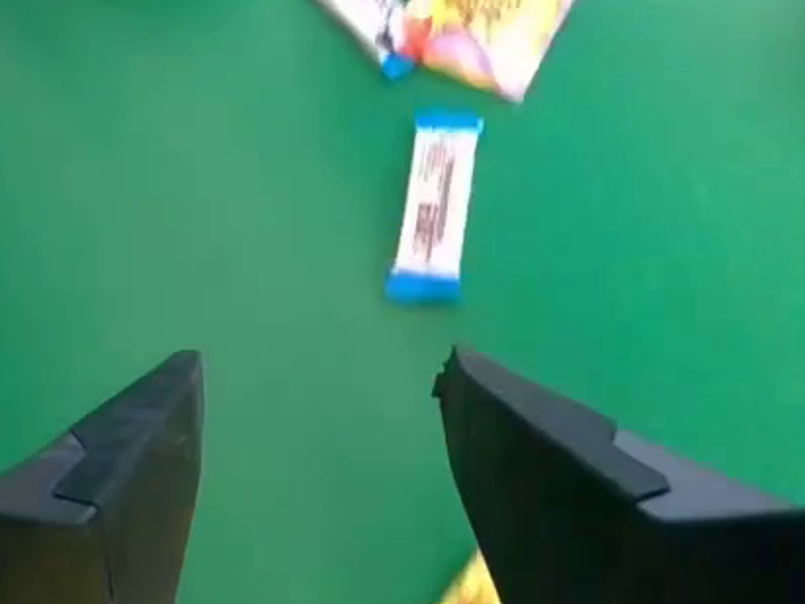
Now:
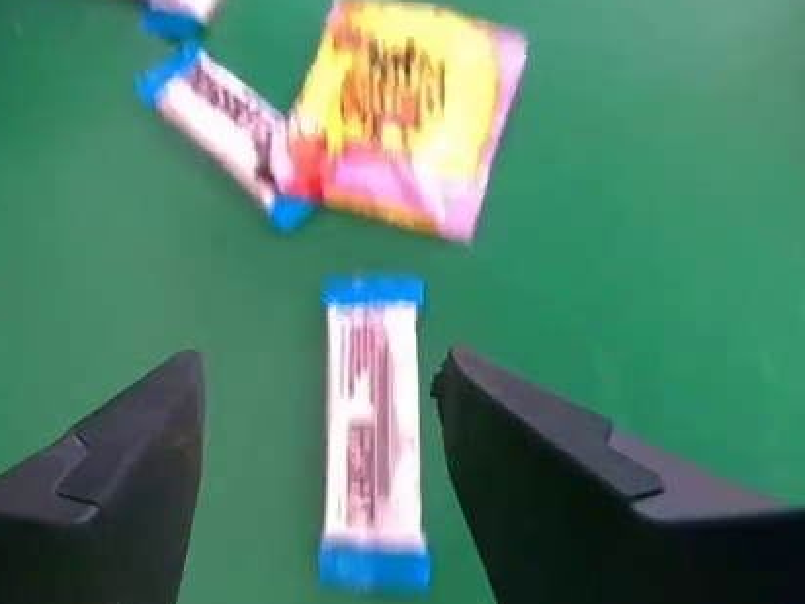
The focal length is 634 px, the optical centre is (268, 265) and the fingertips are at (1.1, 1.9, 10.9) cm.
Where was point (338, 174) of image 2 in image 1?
[436, 46]
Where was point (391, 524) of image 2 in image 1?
[440, 261]
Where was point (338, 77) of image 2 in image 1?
out of view
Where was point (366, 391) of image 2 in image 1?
[435, 182]
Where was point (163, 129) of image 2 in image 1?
[308, 1]
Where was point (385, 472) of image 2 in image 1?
[441, 230]
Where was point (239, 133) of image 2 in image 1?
[367, 10]
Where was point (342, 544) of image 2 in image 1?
[406, 269]
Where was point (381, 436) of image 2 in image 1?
[442, 209]
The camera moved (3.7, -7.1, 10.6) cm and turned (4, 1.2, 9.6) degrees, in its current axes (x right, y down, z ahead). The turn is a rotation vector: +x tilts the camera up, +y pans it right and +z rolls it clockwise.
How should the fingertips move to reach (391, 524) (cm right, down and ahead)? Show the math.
In image 1: (440, 261)
Lens distortion: small
Corrected for the turn = (440, 261) rotated by (-4, -1.2, -9.6) degrees = (427, 278)
Parallax in y = 278 - 524 = -246 px
Pixels from centre = 278 - 265 = 13 px
Depth = (focal length × move down - pixels from centre × move ahead) / parallax = (634 × (-7.1) - 13 × 10.6) / (-246) = (-4501.4 - 137.8) / (-246) = -4639.2 / (-246) = 18.9 cm
Right of the camera = (x - centre x) × depth / focal length = (391 - 268) × 18.9 / 634 = 3.7 cm
Down from the camera = (y - centre y) × depth / focal length = (524 - 265) × 18.9 / 634 = 7.7 cm
Offset = (right, down, depth) - fingertips = (3.7, 7.7, 18.9) - (1.1, 1.9, 10.9) = (2.6, 5.8, 8.0) cm
If I closed now, would that point be between the fingertips? no
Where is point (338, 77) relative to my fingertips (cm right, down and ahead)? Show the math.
In image 1: out of view, so can't triangulate
Depth by eye ≈ 24.3 cm
Right of the camera = (x - centre x) × depth / focal length = (338 - 268) × 24.3 / 634 = 2.7 cm
Down from the camera = (y - centre y) × depth / focal length = (77 - 265) × 24.3 / 634 = -7.2 cm
Offset = (right, down, depth) - fingertips = (2.7, -7.2, 24.3) - (1.1, 1.9, 10.9) = (1.6, -9.1, 13.4) cm
If I closed now, would that point be between the fingertips? no
